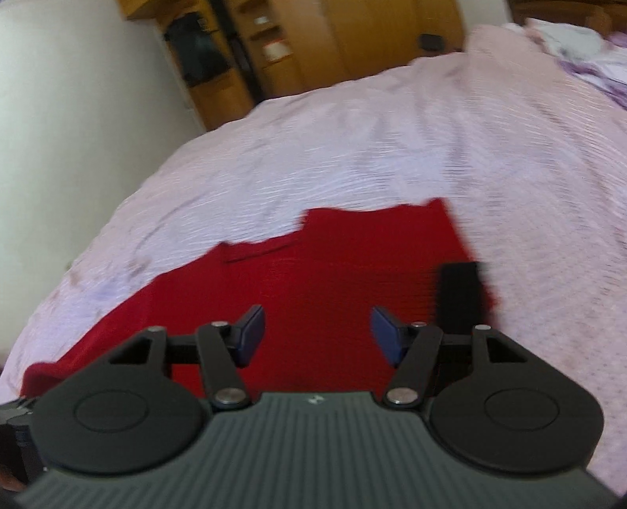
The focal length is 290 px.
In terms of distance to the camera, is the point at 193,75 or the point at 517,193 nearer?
the point at 517,193

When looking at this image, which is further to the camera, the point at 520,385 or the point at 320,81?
the point at 320,81

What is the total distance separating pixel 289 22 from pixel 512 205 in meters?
2.81

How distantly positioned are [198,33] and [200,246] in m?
3.25

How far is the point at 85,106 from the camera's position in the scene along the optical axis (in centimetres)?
175.3

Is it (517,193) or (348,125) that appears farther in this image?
(348,125)

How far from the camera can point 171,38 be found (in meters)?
2.47

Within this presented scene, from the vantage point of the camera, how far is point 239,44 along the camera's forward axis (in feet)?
8.83

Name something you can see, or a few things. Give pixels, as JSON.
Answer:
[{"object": "cardigan", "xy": [333, 273]}]

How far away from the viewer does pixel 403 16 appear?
74.44 inches

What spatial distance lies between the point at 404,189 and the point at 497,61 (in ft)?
2.60

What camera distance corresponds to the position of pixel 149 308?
0.36m

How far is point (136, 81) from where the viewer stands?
2.38m

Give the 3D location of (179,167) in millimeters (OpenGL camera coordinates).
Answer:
(-544, 349, -1066)

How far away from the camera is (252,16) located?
2493mm

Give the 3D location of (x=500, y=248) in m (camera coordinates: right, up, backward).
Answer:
(0.171, 0.004, -0.231)

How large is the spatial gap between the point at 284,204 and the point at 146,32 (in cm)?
394.3

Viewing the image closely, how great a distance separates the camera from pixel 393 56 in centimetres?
215.5
